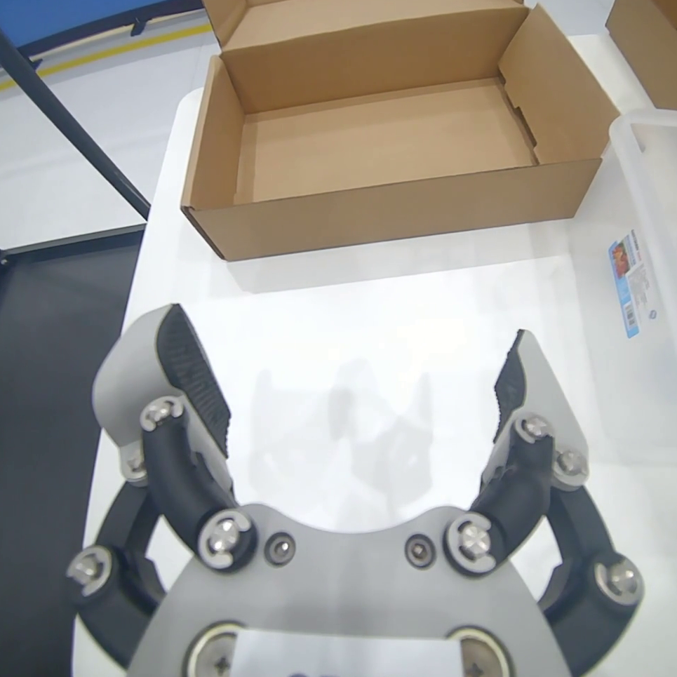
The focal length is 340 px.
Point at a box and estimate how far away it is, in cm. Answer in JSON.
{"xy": [431, 118], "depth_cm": 33.5}
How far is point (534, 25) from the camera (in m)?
0.293
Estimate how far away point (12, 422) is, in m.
0.435
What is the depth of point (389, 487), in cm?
20.9
